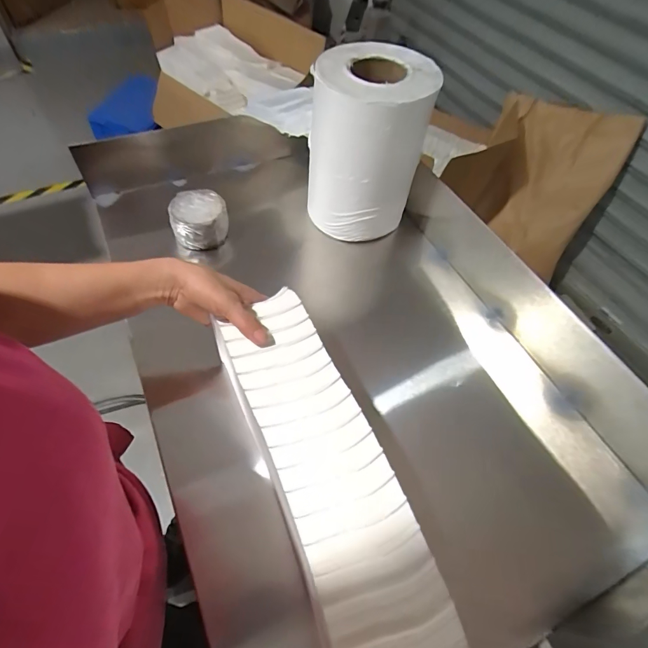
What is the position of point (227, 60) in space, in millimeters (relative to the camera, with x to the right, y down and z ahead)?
(-419, -1145, 1709)

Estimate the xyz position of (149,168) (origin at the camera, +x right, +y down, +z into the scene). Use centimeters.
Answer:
(-33.1, -29.5, 73.6)

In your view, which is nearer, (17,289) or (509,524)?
(17,289)

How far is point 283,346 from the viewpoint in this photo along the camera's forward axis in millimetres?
417

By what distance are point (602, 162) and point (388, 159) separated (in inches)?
48.31

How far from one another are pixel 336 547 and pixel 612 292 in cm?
176.9

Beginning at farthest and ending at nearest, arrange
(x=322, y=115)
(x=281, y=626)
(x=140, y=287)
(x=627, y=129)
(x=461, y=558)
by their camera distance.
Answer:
(x=627, y=129), (x=281, y=626), (x=461, y=558), (x=322, y=115), (x=140, y=287)

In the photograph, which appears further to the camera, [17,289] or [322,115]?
[322,115]

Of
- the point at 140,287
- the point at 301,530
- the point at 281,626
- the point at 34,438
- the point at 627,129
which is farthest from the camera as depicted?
the point at 627,129

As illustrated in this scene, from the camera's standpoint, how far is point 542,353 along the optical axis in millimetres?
559

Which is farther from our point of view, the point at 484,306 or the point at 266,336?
the point at 484,306

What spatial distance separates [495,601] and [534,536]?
0.102 metres

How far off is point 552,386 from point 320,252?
1.347 feet

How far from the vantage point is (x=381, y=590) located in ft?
1.017

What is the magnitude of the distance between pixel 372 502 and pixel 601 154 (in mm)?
1553

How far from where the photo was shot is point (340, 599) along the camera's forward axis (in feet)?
0.993

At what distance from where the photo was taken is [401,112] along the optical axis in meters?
0.483

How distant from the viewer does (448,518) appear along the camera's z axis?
1.997 feet

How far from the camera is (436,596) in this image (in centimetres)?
31.3

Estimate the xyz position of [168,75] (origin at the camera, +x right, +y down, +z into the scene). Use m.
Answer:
(-0.701, -1.122, 1.762)

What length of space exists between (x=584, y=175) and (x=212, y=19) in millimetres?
1851

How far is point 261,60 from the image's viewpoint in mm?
1774

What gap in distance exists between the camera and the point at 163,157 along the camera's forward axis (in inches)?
28.74
